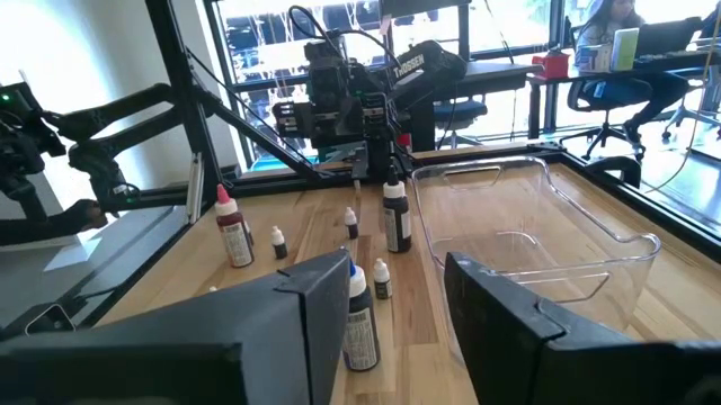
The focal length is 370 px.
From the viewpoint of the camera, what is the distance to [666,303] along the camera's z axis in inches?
14.08

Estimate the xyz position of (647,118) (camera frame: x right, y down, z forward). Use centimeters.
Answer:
(215.3, -65.6, 279.0)

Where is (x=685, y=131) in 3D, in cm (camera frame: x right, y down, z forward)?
(271.6, -62.3, 309.6)

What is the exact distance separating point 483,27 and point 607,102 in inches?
48.84

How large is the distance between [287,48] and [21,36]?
1850mm

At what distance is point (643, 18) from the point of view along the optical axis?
2.265 metres

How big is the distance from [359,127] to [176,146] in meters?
3.253

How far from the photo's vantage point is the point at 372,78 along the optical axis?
26.11 inches

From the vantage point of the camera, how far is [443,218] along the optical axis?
58.3 cm

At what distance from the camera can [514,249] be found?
1.577ft

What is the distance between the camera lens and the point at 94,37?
2.705 metres

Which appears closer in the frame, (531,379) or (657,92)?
(531,379)

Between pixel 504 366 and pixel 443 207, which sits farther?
pixel 443 207

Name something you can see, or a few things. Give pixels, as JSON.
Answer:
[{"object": "clear shallow plastic tray", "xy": [530, 235]}]

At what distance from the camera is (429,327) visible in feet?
1.208

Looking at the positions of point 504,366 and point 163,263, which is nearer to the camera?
point 504,366

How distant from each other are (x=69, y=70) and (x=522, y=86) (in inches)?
117.00

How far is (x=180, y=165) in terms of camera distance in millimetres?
3406
